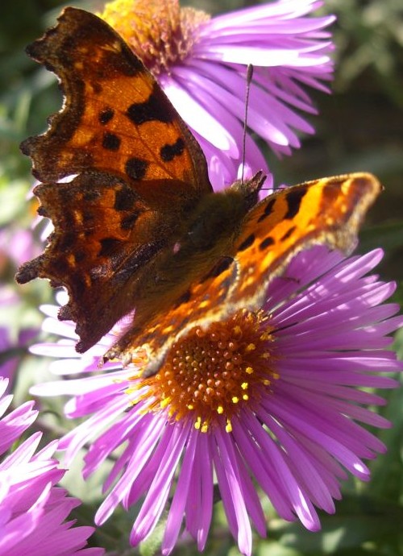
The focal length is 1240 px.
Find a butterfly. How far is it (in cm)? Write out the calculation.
Location: (158, 204)
Edges: (29, 52), (261, 300)
Apparent size = √((261 − 29)² + (300 − 52)²) = 340 px
True size ≈ 3.5 cm
Distance from the camera = focal length × true size ÷ apparent size = 1240 × 3.5 ÷ 340 = 12.8 cm
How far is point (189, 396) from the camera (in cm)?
13.2
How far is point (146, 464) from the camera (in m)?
0.135
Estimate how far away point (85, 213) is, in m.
0.129
